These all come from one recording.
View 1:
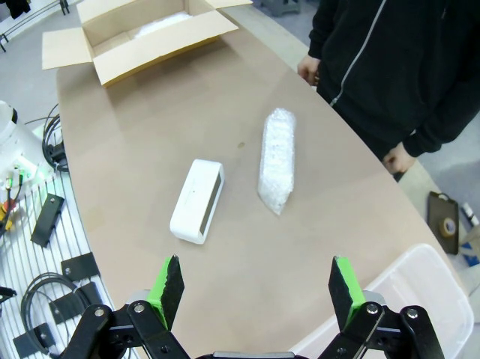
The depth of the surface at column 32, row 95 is 1.89 m.
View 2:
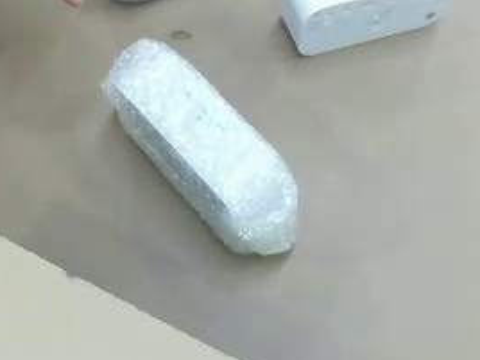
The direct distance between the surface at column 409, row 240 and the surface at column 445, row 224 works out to 0.03 m.
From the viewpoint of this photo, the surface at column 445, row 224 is 0.49 m away.
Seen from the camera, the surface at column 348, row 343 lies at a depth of 0.45 m.
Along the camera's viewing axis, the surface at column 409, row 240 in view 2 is 0.48 m out.
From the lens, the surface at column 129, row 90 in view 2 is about 0.44 m away.
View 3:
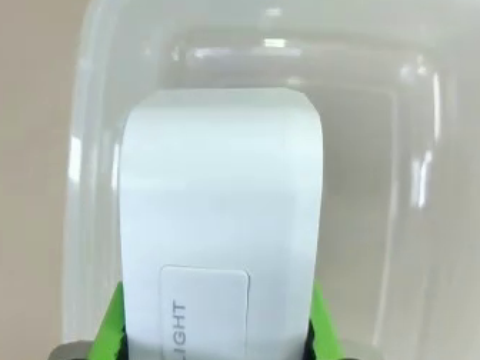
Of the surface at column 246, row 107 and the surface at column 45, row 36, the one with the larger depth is the surface at column 45, row 36.
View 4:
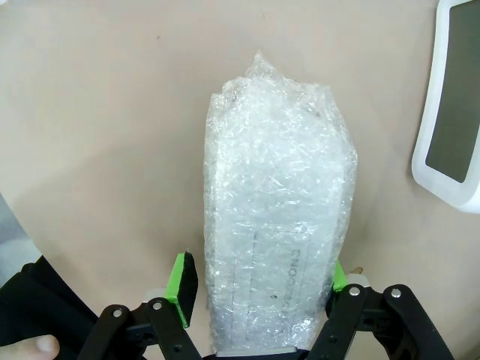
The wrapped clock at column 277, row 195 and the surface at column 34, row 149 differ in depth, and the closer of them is the wrapped clock at column 277, row 195.
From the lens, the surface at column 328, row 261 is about 0.10 m away.
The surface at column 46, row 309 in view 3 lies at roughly 0.32 m from the camera.
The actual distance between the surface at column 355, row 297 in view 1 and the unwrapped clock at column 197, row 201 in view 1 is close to 0.34 m.
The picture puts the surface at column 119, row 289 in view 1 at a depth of 0.42 m.
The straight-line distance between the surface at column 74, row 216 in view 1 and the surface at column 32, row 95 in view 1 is 2.13 m.
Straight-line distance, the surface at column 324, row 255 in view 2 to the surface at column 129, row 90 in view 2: 0.18 m.
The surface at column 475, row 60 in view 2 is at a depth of 0.54 m.
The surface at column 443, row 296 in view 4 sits 0.20 m from the camera.
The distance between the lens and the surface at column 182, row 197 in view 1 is 0.42 m.
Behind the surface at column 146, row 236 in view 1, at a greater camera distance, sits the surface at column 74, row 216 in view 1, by 0.17 m.
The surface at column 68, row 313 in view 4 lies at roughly 0.26 m from the camera.
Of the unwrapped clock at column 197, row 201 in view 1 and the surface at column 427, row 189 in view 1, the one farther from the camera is the surface at column 427, row 189 in view 1.
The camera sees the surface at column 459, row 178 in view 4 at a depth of 0.11 m.
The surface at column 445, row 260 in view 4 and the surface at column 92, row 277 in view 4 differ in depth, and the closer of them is the surface at column 445, row 260 in view 4.
